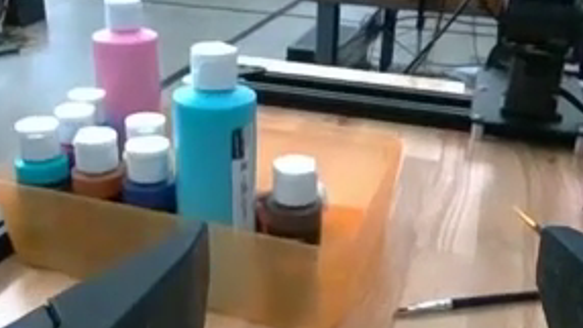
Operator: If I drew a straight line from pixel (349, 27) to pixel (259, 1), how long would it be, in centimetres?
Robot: Around 322.7 cm, point to point.
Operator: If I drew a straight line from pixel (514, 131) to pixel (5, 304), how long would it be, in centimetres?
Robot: Around 51.1 cm, point to point.
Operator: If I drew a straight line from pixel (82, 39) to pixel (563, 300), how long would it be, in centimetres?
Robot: Around 426.6 cm, point to point.
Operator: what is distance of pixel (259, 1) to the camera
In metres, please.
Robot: Estimated at 5.007 m.
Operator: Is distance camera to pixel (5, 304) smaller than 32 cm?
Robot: Nope
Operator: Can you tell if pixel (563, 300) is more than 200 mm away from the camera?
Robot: Nope
